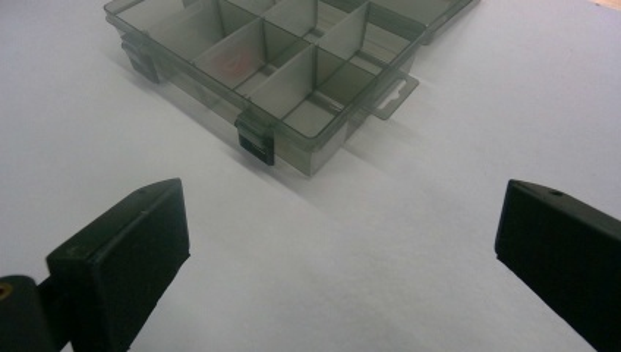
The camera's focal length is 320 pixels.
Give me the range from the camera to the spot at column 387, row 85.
Roughly 195 mm.
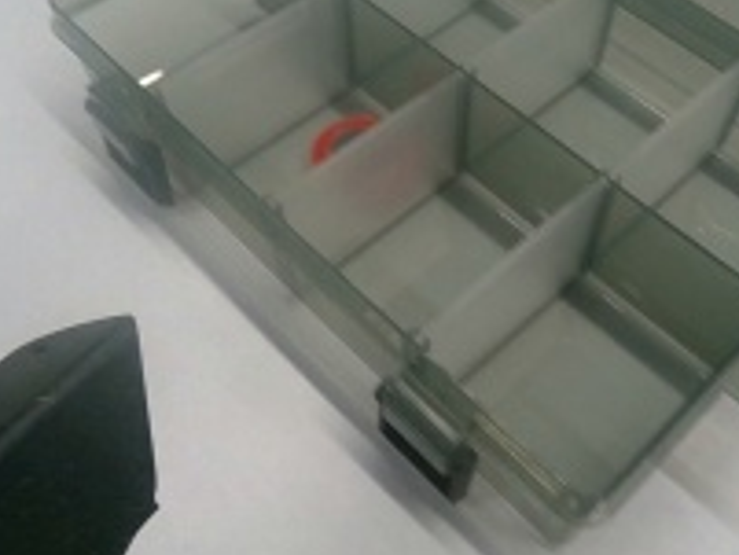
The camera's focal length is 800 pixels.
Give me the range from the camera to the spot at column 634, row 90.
Roughly 252 mm.
